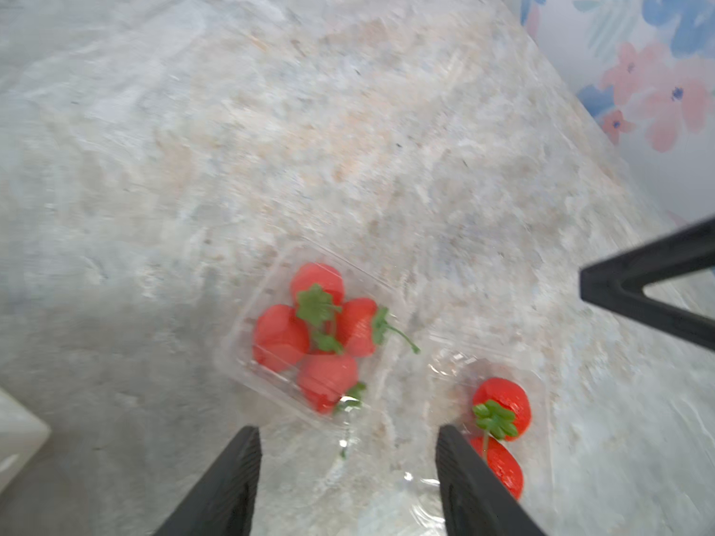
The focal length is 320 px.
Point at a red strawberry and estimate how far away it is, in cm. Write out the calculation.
Pixel: (279, 333)
Opposite edges: (258, 319), (299, 360)
Apparent size = sqrt((299 - 258)^2 + (360 - 319)^2) = 58 px
Real size: about 3.7 cm
Depth = focal length * real size / apparent size = 320 * 3.7 / 58 = 20.4 cm
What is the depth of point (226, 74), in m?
0.338
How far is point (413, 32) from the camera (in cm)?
43.6
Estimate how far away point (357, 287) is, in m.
0.271
